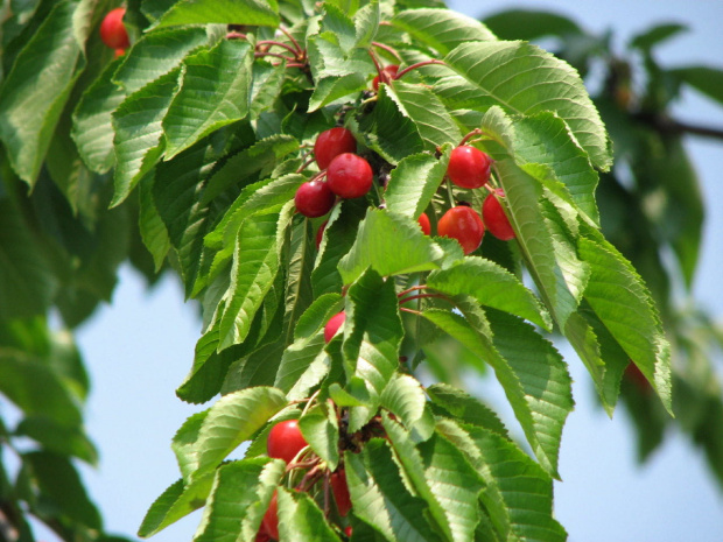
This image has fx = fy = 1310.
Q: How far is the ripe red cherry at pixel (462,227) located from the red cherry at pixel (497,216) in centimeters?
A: Around 1.8 cm, point to point.
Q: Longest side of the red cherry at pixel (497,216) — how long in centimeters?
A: 2.1 cm, roughly.
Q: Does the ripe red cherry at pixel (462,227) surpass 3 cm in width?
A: No
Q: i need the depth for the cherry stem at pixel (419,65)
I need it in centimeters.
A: Looks like 62.1 cm.
